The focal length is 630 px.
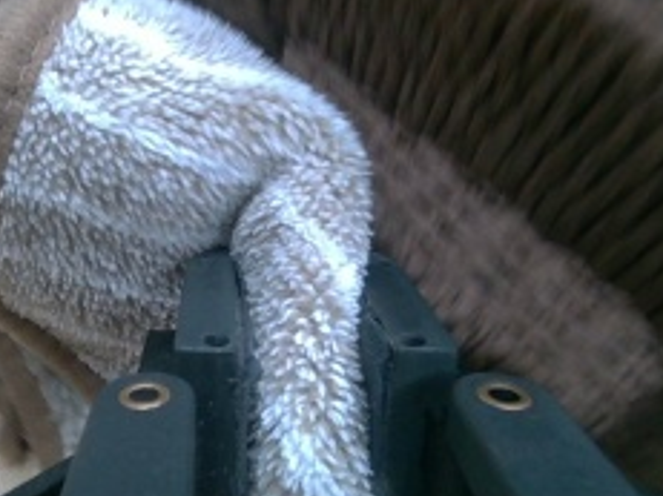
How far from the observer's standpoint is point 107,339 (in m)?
0.101

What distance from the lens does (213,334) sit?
0.077 metres

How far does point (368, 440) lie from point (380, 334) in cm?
1.4

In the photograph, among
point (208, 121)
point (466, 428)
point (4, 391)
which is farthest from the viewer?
point (4, 391)

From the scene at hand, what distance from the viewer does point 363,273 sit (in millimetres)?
95

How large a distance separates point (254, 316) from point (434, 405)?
0.027 meters

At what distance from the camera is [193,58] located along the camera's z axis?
93mm

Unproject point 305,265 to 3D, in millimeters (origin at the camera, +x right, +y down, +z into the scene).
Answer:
(-4, 2, 89)

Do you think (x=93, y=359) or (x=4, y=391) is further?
(x=4, y=391)

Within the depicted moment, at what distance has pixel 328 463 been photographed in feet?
0.254

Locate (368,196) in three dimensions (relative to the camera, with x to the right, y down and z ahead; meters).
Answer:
(0.005, -0.008, 0.098)

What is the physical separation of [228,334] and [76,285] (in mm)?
32

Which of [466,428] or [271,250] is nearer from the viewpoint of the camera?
[466,428]

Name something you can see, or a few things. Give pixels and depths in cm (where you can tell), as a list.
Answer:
- fluffy grey-white sock [190, 207]: 9.2 cm
- woven basket [546, 179]

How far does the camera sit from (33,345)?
4.13 inches

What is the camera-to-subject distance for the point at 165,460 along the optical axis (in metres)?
0.059

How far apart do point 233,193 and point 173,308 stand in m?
0.022

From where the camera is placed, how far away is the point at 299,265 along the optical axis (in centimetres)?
8.9
